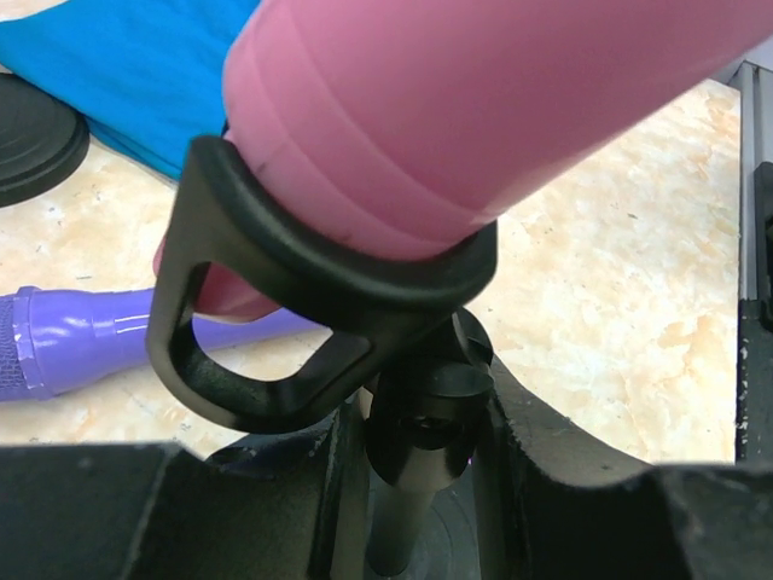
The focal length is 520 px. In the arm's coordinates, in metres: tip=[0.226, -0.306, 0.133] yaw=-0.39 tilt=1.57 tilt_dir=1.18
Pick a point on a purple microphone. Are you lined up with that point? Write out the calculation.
Purple microphone: at (32, 343)
Where the gripper would land, going straight down: (381, 496)
Gap right in the image ≈ -0.146 m
Gap up in the image ≈ 0.034 m
Image right, in the arm's axes = (cos(yaw), sin(yaw)) = (cos(-0.39), sin(-0.39)) = (0.925, -0.380)
Image up, in the arm's axes = (-sin(yaw), cos(yaw)) = (0.380, 0.925)
Move = gap right × image right + gap up × image up = -0.146 × (0.925, -0.380) + 0.034 × (0.380, 0.925) = (-0.122, 0.087) m
Target = tip + move = (0.226, -0.306) + (-0.122, 0.087) = (0.104, -0.219) m
Length of the move = √((-0.122)² + 0.087²) = 0.150 m
Lined up (within 0.02 m)? 0.150 ≥ 0.02, so no
